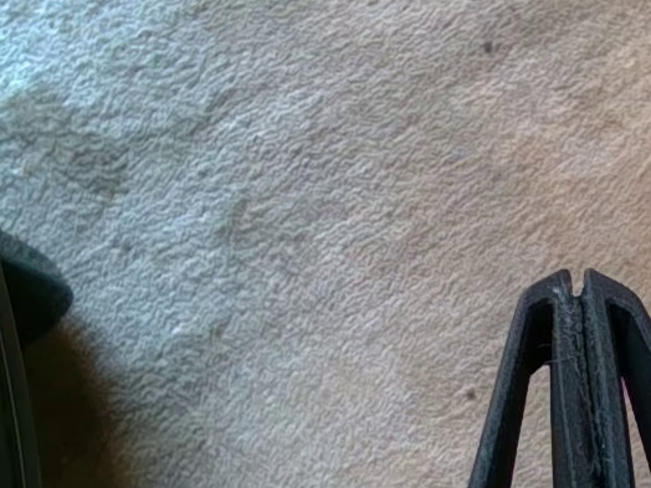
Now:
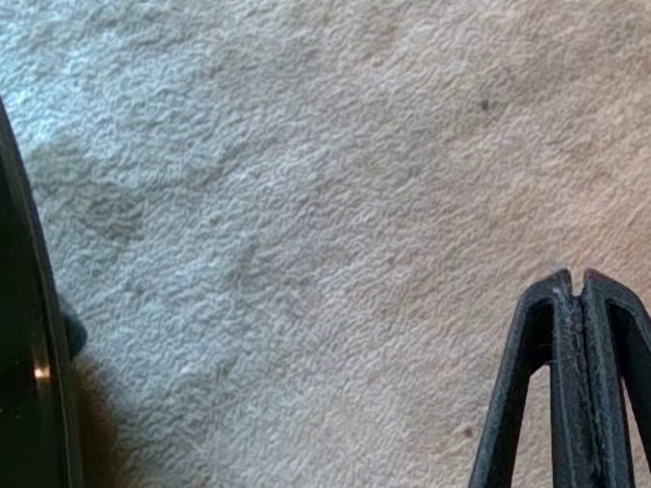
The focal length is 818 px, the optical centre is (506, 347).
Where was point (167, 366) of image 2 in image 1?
[158, 327]
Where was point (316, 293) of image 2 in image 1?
[311, 249]
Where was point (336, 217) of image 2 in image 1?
[331, 169]
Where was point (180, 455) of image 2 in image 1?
[174, 418]
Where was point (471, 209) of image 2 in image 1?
[474, 160]
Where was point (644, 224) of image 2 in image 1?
out of view
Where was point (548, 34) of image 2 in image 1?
out of view
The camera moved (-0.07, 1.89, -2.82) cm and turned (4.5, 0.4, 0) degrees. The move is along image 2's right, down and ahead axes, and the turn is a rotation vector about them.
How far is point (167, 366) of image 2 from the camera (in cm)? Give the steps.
Match in image 1: (158, 327)
Lens distortion: small
With the camera's turn undone = (158, 327) rotated by (-4.5, -0.4, 0) degrees = (151, 391)
Disparity in y = 391 - 366 = 25 px
Pixels from centre = 391 - 347 = 44 px
Depth = (focal length * move down - pixels from centre * move ahead) / disparity = (818 * 1.89 - 44 * (-2.82)) / 25 = (1546.02 - (-124.08)) / 25 = 1670.1 / 25 = 66.8 cm
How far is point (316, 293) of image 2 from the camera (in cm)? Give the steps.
Match in image 1: (311, 249)
Lens distortion: small
With the camera's turn undone = (311, 249) rotated by (-4.5, -0.4, 0) degrees = (306, 314)
Disparity in y = 314 - 293 = 21 px
Pixels from centre = 314 - 347 = -33 px
Depth = (focal length * move down - pixels from centre * move ahead) / disparity = (818 * 1.89 - (-33) * (-2.82)) / 21 = (1546.02 - 93.06) / 21 = 1452.96 / 21 = 69.2 cm
